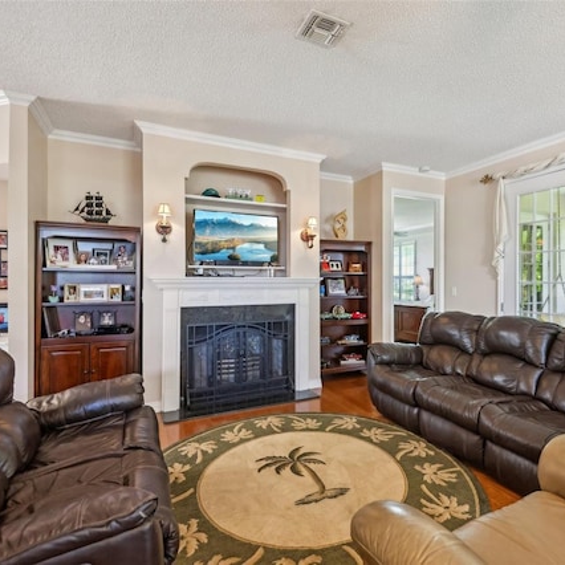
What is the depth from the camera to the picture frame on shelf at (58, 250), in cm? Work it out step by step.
Edges: (45, 252), (74, 252)
Physical size across the view ~ 29.4 cm
Apparent size = 74 - 45 = 29 px
Focal length ~ 380 px
Distance = focal length * physical size / apparent size = 380 * 29.4 / 29 = 385.2 cm
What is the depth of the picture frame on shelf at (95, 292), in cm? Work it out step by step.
Edges: (78, 292), (107, 292)
Physical size across the view ~ 30.0 cm
Apparent size = 107 - 78 = 29 px
Distance = focal length * physical size / apparent size = 380 * 30.0 / 29 = 393.1 cm
